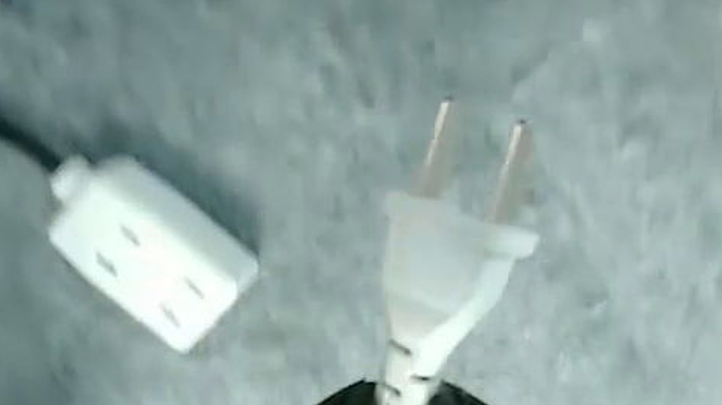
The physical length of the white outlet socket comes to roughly 0.06 m.
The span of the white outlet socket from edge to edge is 0.04 m.
